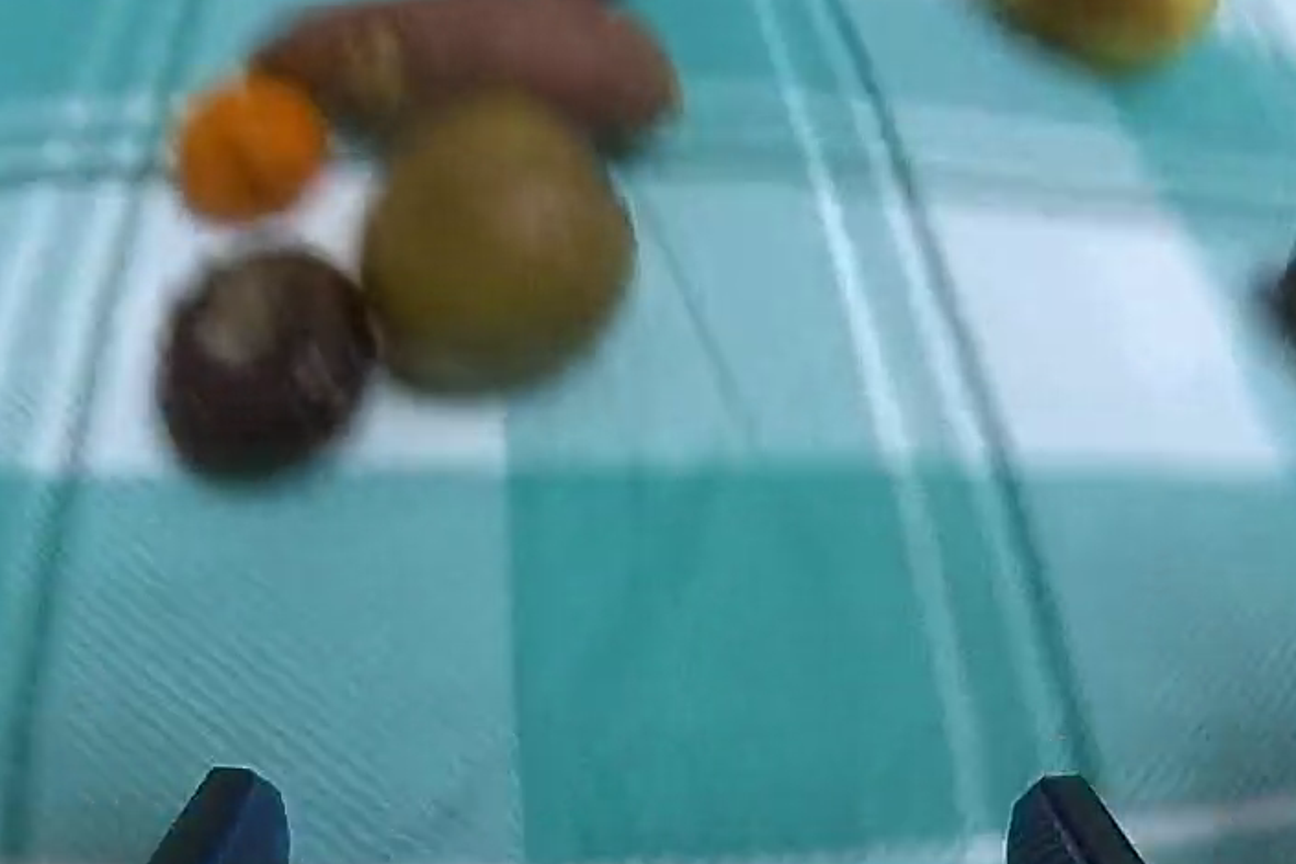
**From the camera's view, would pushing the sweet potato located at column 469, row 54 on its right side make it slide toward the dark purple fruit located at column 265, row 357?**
Yes

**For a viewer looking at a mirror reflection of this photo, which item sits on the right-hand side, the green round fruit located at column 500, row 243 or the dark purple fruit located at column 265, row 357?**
The dark purple fruit

